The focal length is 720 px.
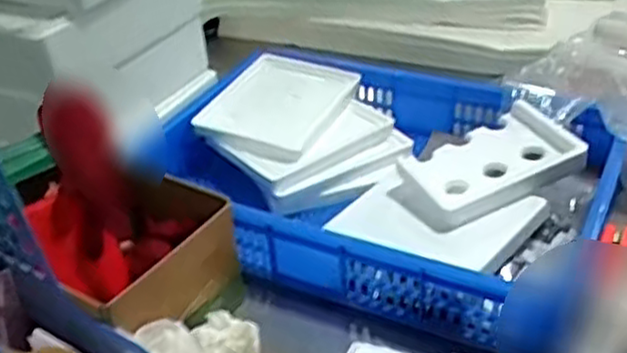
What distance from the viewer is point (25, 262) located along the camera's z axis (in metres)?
0.678

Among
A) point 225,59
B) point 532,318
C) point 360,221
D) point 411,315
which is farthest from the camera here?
point 225,59

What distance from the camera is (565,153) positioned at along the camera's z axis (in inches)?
31.86

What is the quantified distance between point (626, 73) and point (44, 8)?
0.709 m

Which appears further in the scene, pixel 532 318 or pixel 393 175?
pixel 393 175

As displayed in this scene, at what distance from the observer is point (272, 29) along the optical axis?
1190mm

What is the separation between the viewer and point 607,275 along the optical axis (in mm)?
758

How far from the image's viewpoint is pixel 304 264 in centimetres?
80.5

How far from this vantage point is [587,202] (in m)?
0.857

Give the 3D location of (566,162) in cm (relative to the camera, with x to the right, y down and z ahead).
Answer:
(27.6, -1.5, 79.8)

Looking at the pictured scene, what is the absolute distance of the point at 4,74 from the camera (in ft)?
2.796

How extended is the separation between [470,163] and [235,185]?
321 millimetres

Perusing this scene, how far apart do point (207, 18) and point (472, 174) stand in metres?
0.644

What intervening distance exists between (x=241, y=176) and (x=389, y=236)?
0.220 meters

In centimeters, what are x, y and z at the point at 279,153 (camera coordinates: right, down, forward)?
(-4.3, -2.9, 91.5)

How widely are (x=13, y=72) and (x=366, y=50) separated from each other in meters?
0.518

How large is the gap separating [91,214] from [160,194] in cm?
8.4

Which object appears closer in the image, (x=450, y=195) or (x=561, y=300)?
(x=561, y=300)

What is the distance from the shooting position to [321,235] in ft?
2.523

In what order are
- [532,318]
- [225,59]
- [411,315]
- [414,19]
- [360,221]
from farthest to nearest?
[225,59], [414,19], [360,221], [411,315], [532,318]

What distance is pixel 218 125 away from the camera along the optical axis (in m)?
1.151

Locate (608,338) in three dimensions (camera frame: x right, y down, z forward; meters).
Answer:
(0.295, 0.163, 0.729)

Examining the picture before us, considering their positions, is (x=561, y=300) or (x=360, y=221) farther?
(x=360, y=221)
